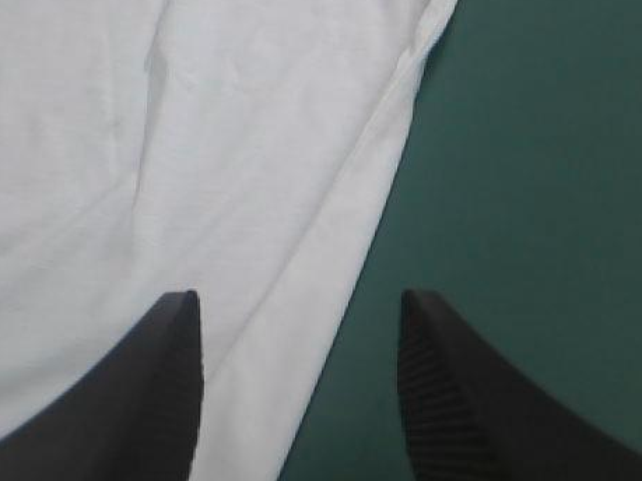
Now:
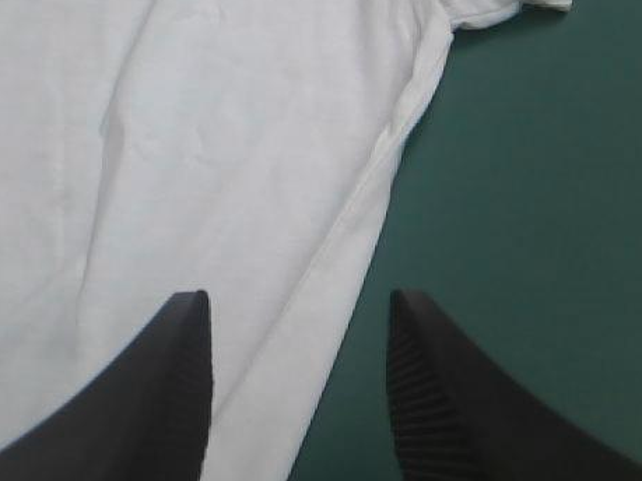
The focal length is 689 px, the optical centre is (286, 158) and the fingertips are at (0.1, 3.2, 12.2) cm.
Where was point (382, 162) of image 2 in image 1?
[404, 78]
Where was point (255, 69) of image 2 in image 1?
[284, 8]
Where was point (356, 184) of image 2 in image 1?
[381, 97]
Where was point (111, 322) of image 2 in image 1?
[162, 226]
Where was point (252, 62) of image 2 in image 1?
[281, 3]
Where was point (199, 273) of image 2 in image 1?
[240, 184]
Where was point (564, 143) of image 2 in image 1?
[573, 57]
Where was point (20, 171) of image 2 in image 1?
[74, 104]
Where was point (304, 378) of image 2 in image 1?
[340, 264]
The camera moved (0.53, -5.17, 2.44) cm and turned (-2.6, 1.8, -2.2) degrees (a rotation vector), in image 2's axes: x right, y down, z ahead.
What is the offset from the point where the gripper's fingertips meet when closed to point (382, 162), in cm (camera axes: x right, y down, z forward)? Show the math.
Match in image 1: (404, 78)
Lens distortion: small
Corrected for the turn = (404, 78) rotated by (2.6, -1.8, 2.2) degrees = (386, 51)
Shift in y = 51 - 162 = -111 px
Pixels from centre = 51 - 158 = -107 px
Depth = (focal length · move down - pixels from centre · move ahead) / shift = (689 · (-5.17) - (-107) · 2.44) / (-111) = (-3562.13 - (-261.08)) / (-111) = -3301.05 / (-111) = 29.7 cm
Right of the camera = (x - centre x) · depth / focal length = (382 - 286) · 29.7 / 689 = 4.1 cm
Down from the camera = (y - centre y) · depth / focal length = (162 - 158) · 29.7 / 689 = 0.2 cm
From the fingertips = (right, down, depth) - fingertips = (4.1, 0.2, 29.7) - (0.1, 3.2, 12.2) = (4.0, -3.0, 17.5) cm
Between the fingers? no
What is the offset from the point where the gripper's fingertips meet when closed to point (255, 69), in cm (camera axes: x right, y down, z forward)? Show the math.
Match in image 1: (284, 8)
Lens distortion: small
Corrected for the turn = (284, 8) rotated by (2.6, -1.8, 2.2) degrees = (269, -26)
Shift in y = -26 - 69 = -95 px
Pixels from centre = -26 - 158 = -184 px
Depth = (focal length · move down - pixels from centre · move ahead) / shift = (689 · (-5.17) - (-184) · 2.44) / (-95) = (-3562.13 - (-448.96)) / (-95) = -3113.17 / (-95) = 32.8 cm
Right of the camera = (x - centre x) · depth / focal length = (255 - 286) · 32.8 / 689 = -1.5 cm
Down from the camera = (y - centre y) · depth / focal length = (69 - 158) · 32.8 / 689 = -4.2 cm
From the fingertips = (right, down, depth) - fingertips = (-1.5, -4.2, 32.8) - (0.1, 3.2, 12.2) = (-1.6, -7.4, 20.6) cm
Between the fingers? no
